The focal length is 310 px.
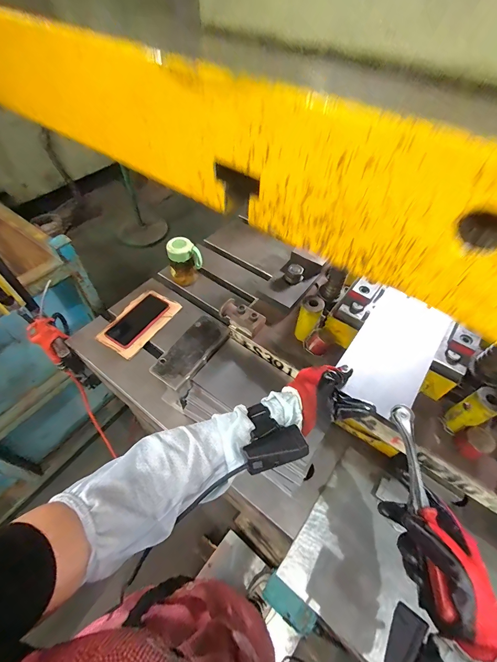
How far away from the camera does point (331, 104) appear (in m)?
0.149

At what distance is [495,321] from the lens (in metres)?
0.168

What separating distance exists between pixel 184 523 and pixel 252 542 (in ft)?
0.915

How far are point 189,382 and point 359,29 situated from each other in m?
0.532

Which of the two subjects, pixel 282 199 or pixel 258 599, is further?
pixel 258 599

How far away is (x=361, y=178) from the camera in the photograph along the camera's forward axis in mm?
162

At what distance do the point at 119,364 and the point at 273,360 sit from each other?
401 millimetres

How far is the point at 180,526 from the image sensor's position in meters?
1.227

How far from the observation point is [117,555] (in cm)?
27.4

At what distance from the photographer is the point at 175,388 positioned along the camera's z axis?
1.844ft

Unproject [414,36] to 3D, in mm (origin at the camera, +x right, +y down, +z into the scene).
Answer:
(90, -159, 165)

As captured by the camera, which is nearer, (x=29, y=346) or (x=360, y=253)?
(x=360, y=253)

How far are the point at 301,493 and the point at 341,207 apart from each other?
544mm

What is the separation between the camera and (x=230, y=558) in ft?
3.859

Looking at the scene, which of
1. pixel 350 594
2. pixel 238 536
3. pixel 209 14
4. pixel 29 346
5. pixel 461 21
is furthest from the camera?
pixel 238 536

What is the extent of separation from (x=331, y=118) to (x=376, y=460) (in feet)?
2.004

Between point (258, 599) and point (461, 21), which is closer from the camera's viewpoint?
point (461, 21)

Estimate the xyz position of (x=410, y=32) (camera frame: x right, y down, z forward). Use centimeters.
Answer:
(8.7, -16.1, 16.5)

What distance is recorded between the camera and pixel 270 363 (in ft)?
2.042

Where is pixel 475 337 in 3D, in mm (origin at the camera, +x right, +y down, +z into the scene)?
(377, 11, 507)

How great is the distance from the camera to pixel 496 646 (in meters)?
0.272

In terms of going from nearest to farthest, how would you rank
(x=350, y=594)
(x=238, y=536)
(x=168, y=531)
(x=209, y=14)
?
(x=209, y=14) → (x=168, y=531) → (x=350, y=594) → (x=238, y=536)

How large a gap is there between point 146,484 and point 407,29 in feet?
1.353
